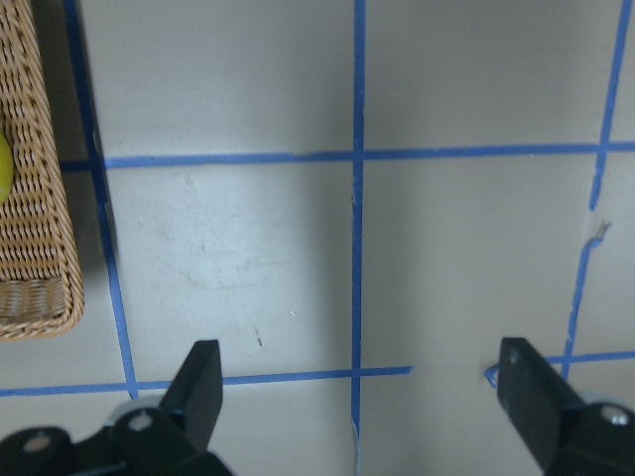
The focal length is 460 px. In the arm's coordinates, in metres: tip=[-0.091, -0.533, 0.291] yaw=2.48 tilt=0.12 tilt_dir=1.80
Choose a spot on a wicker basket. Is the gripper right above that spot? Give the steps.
Wicker basket: at (39, 198)
Where the gripper would land: (316, 192)
Gap right in the image ≈ -0.239 m
Gap up in the image ≈ 0.007 m
Image right, in the arm's axes = (cos(yaw), sin(yaw)) = (cos(2.48), sin(2.48)) = (-0.789, 0.614)
Image up, in the arm's axes = (-sin(yaw), cos(yaw)) = (-0.614, -0.789)
Move = gap right × image right + gap up × image up = -0.239 × (-0.789, 0.614) + 0.007 × (-0.614, -0.789) = (0.184, -0.152) m
Target = tip + move = (-0.091, -0.533) + (0.184, -0.152) = (0.093, -0.685) m
Length of the move = √(0.184² + (-0.152)²) = 0.239 m
Lined up (within 0.02 m)? 0.239 ≥ 0.02, so no
